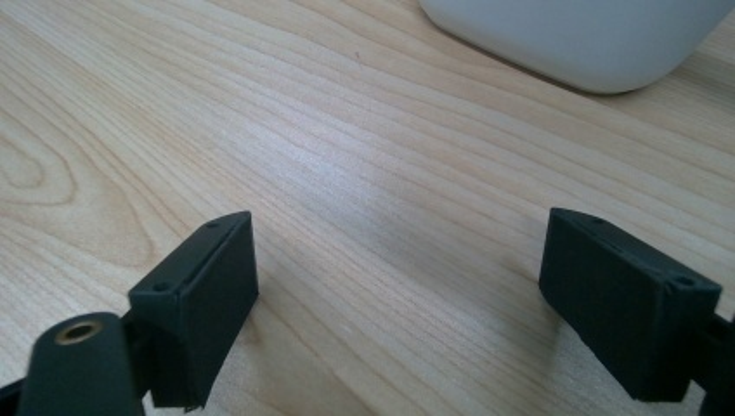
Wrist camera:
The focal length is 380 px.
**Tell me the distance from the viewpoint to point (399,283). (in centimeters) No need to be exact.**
about 10 centimeters

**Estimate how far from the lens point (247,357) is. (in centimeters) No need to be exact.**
about 10 centimeters

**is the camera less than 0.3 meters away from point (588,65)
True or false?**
true

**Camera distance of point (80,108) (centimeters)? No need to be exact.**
about 14 centimeters

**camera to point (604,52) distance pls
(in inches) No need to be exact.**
about 5 inches

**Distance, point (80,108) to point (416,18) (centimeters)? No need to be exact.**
about 14 centimeters

